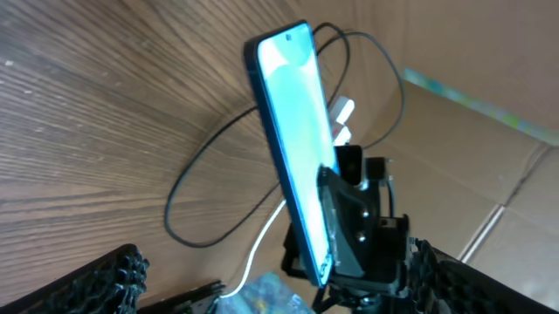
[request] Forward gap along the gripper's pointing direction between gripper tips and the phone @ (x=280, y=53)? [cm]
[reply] 7.7
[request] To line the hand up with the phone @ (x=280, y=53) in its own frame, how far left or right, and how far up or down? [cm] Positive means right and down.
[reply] [0.1, -5.7]
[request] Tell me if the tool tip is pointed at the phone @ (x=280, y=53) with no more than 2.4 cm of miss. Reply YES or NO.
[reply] NO
